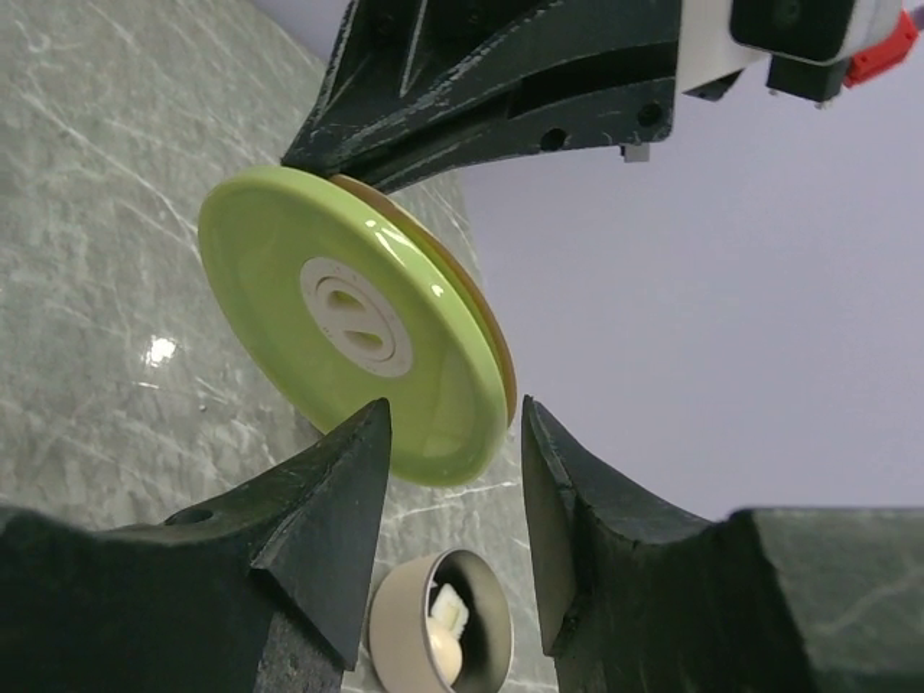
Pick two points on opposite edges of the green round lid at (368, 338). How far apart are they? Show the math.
Physical size ≈ 10.3 cm
Opposite edges: (217, 186), (489, 459)
Size in the image = sqrt((489 - 217)^2 + (459 - 186)^2) = 385 px
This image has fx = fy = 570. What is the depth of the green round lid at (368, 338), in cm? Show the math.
Depth = focal length * physical size / size in the image = 570 * 10.3 / 385 = 15.2 cm
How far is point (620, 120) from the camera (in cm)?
18.3
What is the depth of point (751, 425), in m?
0.61
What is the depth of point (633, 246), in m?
0.75
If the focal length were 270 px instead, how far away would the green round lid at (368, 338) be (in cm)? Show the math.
Depth = focal length * physical size / size in the image = 270 * 10.3 / 385 = 7.2 cm
